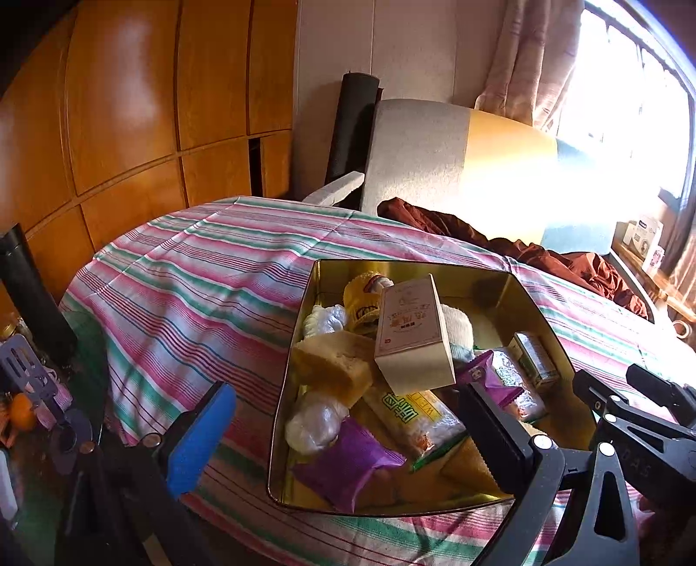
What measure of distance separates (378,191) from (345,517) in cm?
104.6

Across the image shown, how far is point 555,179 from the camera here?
2.295ft

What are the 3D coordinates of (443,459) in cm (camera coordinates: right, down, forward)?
(8.0, 12.7, 18.2)

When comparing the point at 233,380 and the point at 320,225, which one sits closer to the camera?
the point at 233,380

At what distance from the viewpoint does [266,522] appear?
0.143 meters

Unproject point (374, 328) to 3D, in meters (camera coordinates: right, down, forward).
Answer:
(0.030, 0.025, 0.276)

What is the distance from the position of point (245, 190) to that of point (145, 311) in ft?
2.944

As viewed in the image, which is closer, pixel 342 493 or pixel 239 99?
pixel 342 493

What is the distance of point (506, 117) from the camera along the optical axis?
2.514 ft

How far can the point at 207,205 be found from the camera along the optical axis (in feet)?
2.111

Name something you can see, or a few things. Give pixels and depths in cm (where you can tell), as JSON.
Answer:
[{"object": "gold metal tin", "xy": [405, 267], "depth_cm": 32.9}, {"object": "dark cylinder", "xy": [35, 301]}, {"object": "beige box", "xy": [413, 335], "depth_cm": 18.4}]

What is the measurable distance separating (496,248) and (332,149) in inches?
34.25

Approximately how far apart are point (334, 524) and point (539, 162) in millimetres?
1159

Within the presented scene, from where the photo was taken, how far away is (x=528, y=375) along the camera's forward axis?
0.227 meters

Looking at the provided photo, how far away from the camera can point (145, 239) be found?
19.23 inches

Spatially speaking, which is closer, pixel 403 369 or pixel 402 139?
pixel 403 369

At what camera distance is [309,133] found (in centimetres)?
118.3

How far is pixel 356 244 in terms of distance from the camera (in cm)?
46.4
